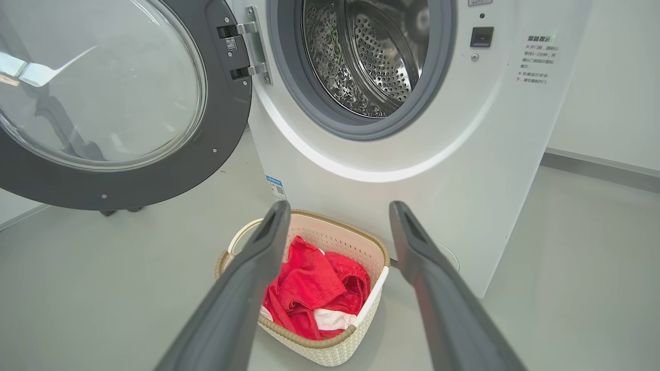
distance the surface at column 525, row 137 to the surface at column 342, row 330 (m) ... 0.416
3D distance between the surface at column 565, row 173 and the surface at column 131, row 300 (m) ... 1.316
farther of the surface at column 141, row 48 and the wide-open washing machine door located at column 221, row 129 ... wide-open washing machine door located at column 221, row 129
